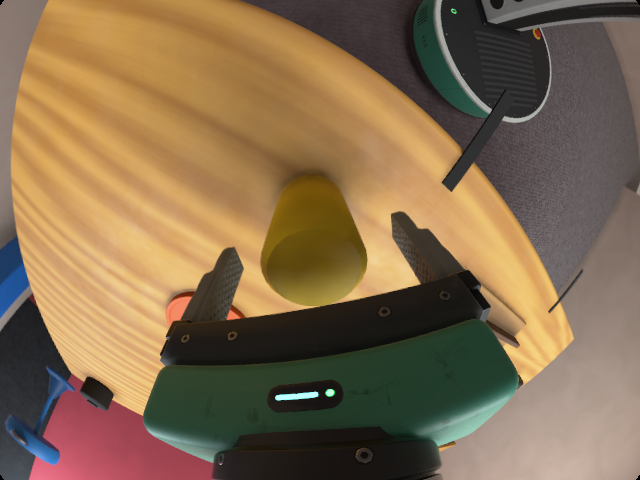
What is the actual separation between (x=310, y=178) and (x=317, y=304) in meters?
0.092

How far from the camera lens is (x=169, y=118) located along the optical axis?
151 mm

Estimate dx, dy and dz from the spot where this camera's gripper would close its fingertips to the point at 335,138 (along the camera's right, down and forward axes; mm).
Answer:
(16, -79, 6)

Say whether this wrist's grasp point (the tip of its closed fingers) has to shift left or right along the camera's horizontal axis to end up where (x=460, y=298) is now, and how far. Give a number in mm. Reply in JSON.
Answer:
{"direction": "right", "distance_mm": 49}

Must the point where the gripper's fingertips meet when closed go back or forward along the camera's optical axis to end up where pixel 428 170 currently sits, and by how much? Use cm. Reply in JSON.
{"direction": "forward", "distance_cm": 2.0}

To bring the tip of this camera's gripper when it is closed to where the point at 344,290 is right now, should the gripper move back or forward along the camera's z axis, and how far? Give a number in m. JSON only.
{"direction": "back", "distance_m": 0.039}

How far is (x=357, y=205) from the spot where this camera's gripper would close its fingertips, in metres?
0.058

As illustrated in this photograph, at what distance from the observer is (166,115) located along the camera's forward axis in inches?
5.88

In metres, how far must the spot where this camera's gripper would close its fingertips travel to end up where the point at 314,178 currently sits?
0.047

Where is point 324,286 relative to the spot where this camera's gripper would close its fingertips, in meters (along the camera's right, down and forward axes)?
(0.007, 0.023, -0.041)

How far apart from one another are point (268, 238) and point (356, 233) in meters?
0.043

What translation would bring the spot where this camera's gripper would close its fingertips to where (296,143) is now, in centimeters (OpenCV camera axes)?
(-1.3, -7.5, 0.6)

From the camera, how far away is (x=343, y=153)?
17.7 cm

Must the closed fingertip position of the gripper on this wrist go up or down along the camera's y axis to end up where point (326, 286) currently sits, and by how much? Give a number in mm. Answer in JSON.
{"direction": "down", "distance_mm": 23}

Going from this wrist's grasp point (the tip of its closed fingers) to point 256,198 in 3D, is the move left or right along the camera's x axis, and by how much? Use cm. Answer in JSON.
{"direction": "left", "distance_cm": 4.8}

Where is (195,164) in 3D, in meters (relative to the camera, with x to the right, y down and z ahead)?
(-0.103, -0.062, 0.172)

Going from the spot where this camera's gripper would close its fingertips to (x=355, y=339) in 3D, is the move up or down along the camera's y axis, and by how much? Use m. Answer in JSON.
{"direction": "down", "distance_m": 0.027}

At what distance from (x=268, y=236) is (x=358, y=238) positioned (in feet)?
0.145

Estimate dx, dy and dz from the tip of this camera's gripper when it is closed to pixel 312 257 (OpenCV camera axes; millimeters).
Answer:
(1, 7, -51)

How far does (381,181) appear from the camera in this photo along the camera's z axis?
0.620 feet
